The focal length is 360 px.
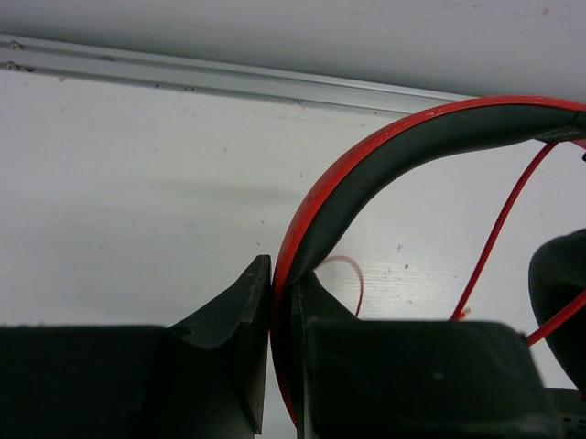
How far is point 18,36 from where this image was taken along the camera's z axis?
0.491 m

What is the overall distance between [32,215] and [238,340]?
48.1 centimetres

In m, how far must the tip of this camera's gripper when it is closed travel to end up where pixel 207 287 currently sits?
0.318

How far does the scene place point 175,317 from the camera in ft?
1.429

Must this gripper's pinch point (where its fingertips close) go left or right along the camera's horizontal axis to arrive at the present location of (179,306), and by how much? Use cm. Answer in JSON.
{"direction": "left", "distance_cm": 13.4}

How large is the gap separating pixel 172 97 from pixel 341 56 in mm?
236

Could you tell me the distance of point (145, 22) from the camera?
458 millimetres

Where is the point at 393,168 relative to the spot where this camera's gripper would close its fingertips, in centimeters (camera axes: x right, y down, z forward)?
(3.8, -3.3, -3.4)

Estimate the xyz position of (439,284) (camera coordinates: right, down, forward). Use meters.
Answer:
(0.195, 0.087, 0.473)

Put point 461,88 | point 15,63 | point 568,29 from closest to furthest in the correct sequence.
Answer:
point 568,29, point 15,63, point 461,88

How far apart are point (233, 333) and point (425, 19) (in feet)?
1.524

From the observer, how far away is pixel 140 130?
0.462 metres

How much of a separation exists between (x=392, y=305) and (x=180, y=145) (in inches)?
13.58

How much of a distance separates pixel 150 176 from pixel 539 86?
22.45 inches

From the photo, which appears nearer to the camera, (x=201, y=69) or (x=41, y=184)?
(x=41, y=184)

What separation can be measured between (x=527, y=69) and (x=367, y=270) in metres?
0.356

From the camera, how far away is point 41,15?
46.0 cm

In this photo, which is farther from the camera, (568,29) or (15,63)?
(15,63)

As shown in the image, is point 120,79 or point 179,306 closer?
point 179,306

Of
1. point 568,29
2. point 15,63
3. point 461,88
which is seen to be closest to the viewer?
point 568,29

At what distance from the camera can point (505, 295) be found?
18.92 inches

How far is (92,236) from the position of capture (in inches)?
17.25

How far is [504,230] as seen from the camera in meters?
0.493

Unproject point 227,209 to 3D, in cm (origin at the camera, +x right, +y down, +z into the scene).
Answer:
(-8.4, -1.3, 45.9)

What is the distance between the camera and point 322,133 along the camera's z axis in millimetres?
486

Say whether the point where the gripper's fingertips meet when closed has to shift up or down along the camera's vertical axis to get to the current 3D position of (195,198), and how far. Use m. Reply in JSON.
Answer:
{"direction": "up", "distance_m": 0.043}

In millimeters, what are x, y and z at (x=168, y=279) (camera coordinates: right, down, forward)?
(-154, 74, 440)
